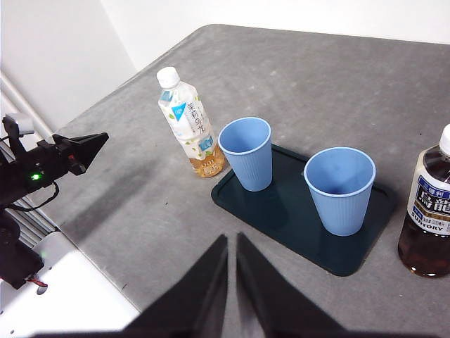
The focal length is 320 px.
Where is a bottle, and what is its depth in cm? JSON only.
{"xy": [180, 103], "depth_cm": 49.0}
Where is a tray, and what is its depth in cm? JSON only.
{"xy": [282, 211], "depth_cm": 49.9}
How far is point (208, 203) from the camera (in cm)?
55.6
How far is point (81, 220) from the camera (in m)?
0.61
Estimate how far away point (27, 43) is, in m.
1.27
